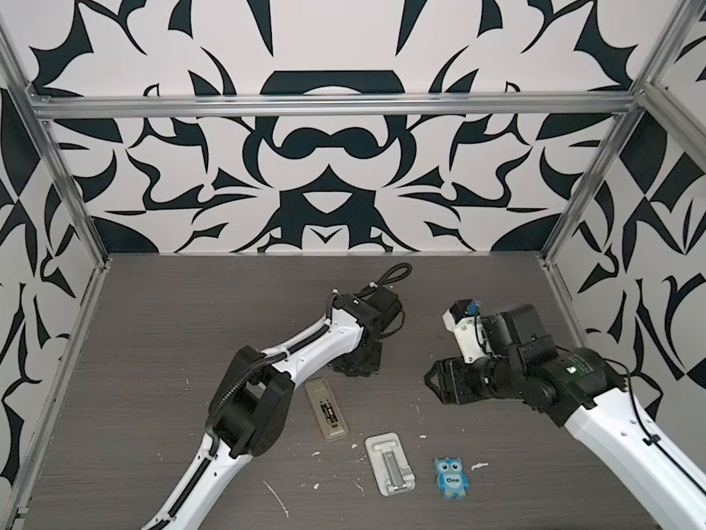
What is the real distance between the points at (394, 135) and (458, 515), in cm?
76.6
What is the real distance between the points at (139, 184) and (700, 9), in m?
1.124
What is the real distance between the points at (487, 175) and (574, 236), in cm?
29.0
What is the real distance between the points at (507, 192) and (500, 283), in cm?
23.0
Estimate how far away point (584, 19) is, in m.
0.849
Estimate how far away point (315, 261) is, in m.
1.250
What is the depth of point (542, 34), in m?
0.866
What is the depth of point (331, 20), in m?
0.850
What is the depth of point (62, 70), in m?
0.910
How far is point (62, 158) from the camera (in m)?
1.046
